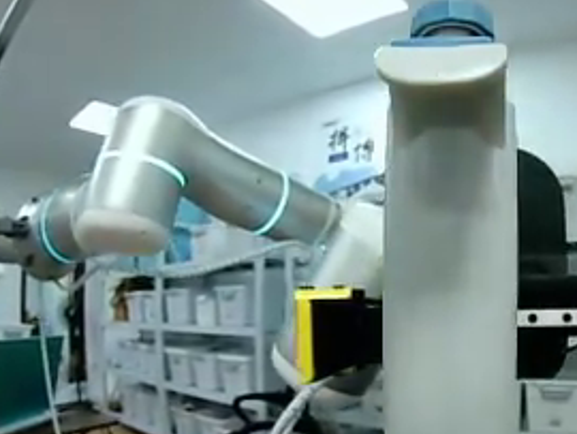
I'd like the distance from the camera to pixel (x=456, y=142).
[a] 0.08m [b] 0.11m [c] 0.23m [d] 0.16m
=> a
Determine whether pixel (x=364, y=54) or pixel (x=189, y=244) is closer to the camera.
[a] pixel (x=364, y=54) [b] pixel (x=189, y=244)
=> a
Camera-to-pixel (x=520, y=31) range?
[a] 2.18m [b] 1.14m
=> a
What is the distance between the camera and pixel (x=413, y=7)?
[a] 10.12m [b] 4.73m [c] 2.21m
=> c
What distance separates pixel (x=526, y=146) from the camera?
[a] 0.29m [b] 1.11m [c] 2.17m [d] 0.57m
=> c
How far off is pixel (x=573, y=99) from whoever took this picture?
[a] 2.04m [b] 1.03m
=> a
Please estimate how far pixel (x=189, y=244) lies from pixel (x=364, y=54).
[a] 7.01m [b] 4.52m [c] 1.88m [d] 2.92m
=> c
I want to know how far pixel (x=520, y=31) is from pixel (x=456, y=142).
[a] 2.65m [b] 4.18m
=> a
